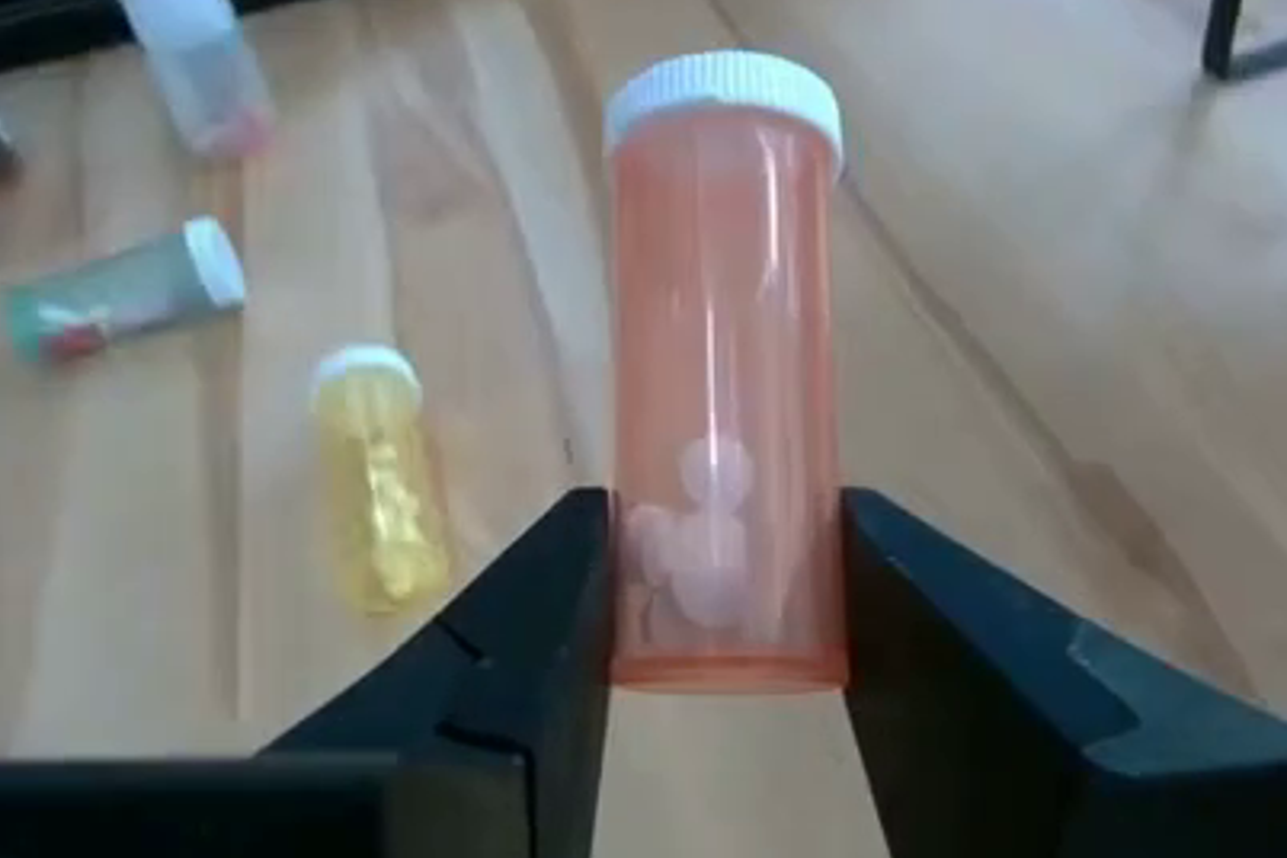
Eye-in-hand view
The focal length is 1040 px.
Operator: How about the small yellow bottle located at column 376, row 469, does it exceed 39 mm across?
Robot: No
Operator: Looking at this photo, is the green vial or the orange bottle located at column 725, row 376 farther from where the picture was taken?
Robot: green vial
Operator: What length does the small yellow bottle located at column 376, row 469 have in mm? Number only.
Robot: 65
